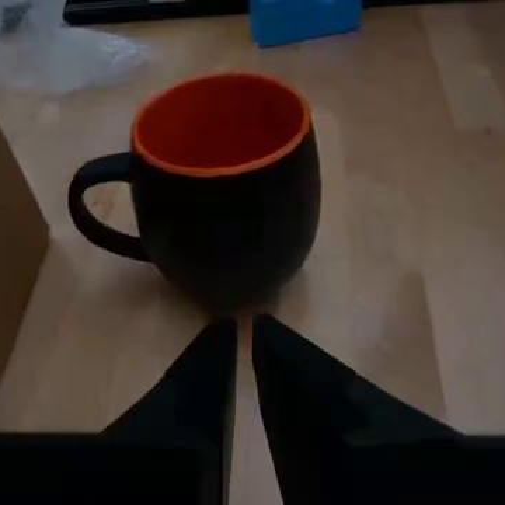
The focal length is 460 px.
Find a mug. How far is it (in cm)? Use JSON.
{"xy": [222, 183], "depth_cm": 19.2}
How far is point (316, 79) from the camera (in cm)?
44.1
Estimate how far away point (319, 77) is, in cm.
44.1
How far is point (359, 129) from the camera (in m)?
0.38
